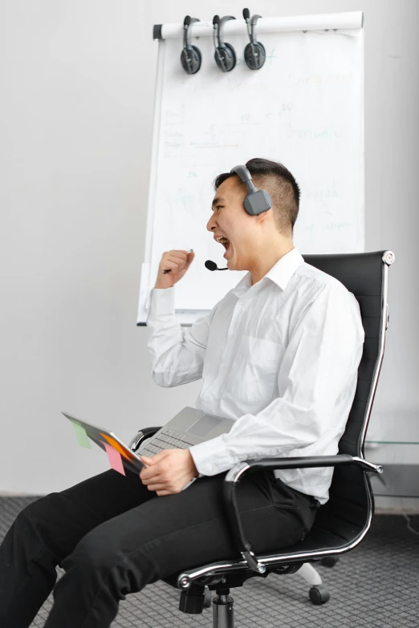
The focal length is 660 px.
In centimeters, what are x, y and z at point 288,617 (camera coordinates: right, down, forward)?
(23, 88, 190)

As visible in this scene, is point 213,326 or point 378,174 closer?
point 213,326

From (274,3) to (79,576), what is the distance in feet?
7.82

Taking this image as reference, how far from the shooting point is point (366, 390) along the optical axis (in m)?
1.40

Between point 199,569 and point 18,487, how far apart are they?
2044mm

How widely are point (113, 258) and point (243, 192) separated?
145cm

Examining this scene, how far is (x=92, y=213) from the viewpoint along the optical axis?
2846 mm

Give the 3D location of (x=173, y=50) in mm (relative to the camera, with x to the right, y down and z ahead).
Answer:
(-126, -929, 2312)

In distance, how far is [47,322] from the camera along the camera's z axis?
290 centimetres

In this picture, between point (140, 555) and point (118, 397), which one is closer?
point (140, 555)

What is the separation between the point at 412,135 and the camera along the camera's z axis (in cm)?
263

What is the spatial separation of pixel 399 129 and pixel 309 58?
24.1 inches

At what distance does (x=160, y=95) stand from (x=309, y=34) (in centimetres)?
54

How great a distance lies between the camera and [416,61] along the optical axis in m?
2.62

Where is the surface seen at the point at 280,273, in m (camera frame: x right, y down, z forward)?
(0.16, -0.09, 1.44)

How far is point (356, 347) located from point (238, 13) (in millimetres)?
1910

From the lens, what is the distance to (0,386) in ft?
9.67

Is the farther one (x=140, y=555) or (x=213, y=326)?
(x=213, y=326)

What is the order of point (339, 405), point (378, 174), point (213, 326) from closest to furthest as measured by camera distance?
point (339, 405) < point (213, 326) < point (378, 174)

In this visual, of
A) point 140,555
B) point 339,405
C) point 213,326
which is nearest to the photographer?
point 140,555

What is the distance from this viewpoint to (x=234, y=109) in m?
2.26

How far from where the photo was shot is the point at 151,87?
2.79 meters

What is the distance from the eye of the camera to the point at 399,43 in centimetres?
262
